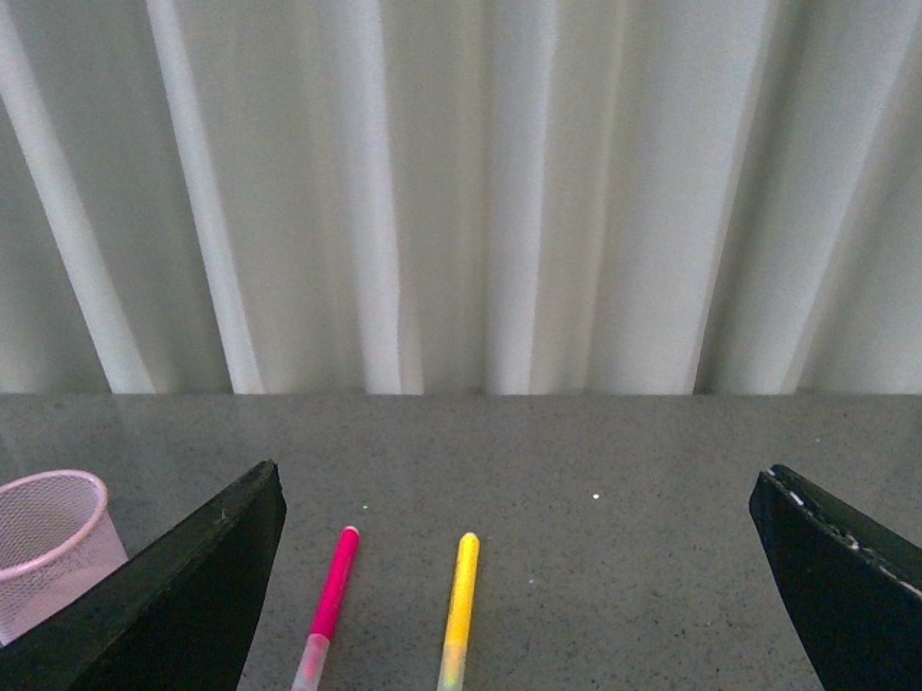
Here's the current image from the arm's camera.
The TCP must translate sideways to align with the pink pen located at column 337, row 579, by 10 cm to the left.
Along where the gripper points, the separation between its tips and the pink pen located at column 337, row 579 is 20 cm.
